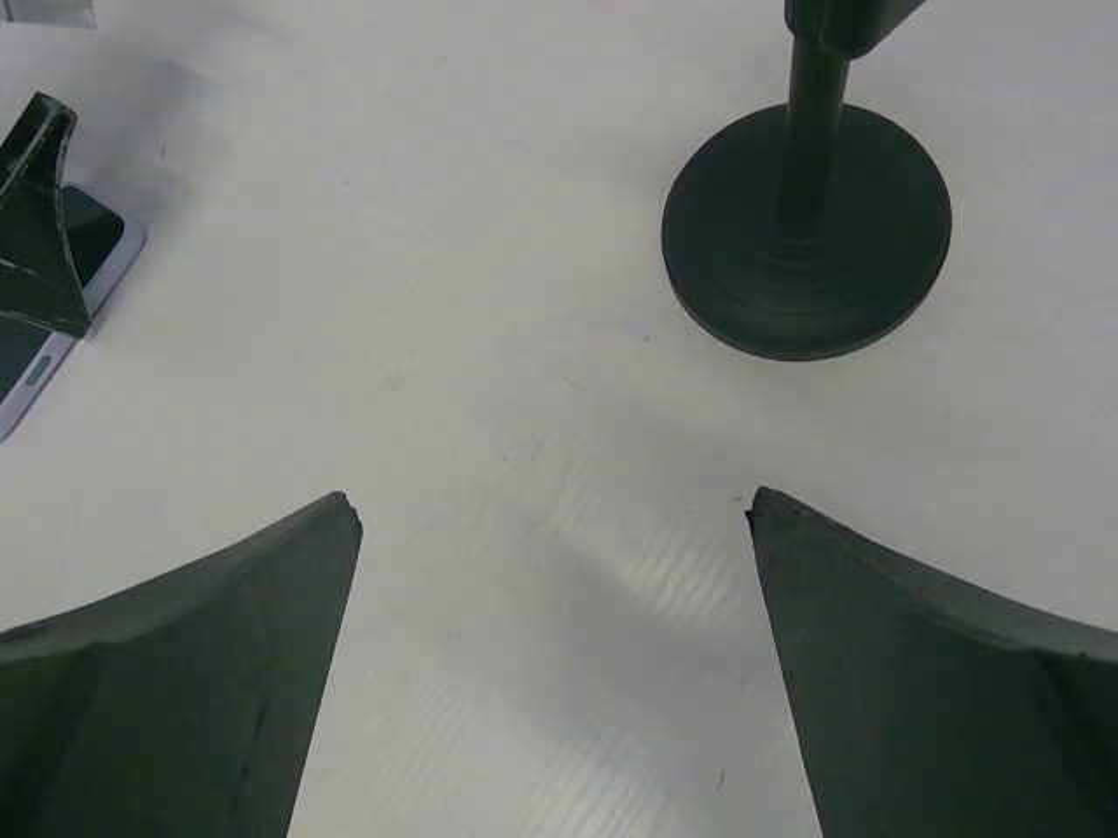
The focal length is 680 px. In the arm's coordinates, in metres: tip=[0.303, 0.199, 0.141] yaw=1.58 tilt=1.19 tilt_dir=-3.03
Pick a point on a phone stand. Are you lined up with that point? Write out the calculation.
Phone stand: pixel (809, 217)
Going straight down, the gripper lands at: (644, 562)
Error right in the image ≈ 0.073 m
Error up in the image ≈ 0.127 m
Image right, in the arm's axes = (cos(yaw), sin(yaw)) = (cos(1.58), sin(1.58)) = (-0.009, 1.000)
Image up, in the arm's axes = (-sin(yaw), cos(yaw)) = (-1.000, -0.009)
Move = error right * image right + error up * image up = 0.073 * (-0.009, 1.000) + 0.127 * (-1.000, -0.009) = (-0.128, 0.072) m
Goal = tip + move = (0.303, 0.199) + (-0.128, 0.072) = (0.175, 0.271) m
Distance to move = sqrt((-0.128)^2 + 0.072^2) = 0.147 m
Lined up (within 0.02 m)? 0.147 >= 0.02, so no
